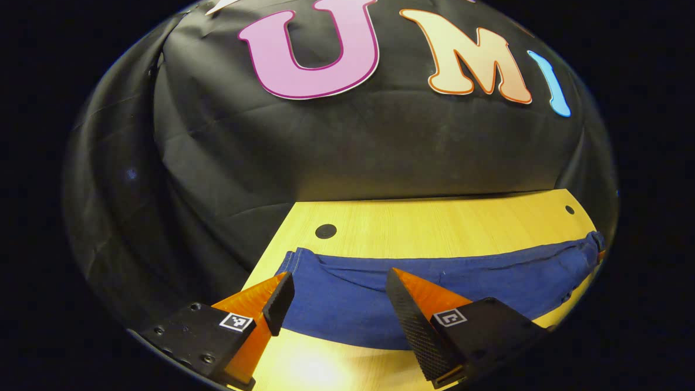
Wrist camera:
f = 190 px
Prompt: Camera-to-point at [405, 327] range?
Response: That's 82 mm.

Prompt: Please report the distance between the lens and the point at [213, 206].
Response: I'd say 500 mm.

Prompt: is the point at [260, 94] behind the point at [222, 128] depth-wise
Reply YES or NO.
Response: NO

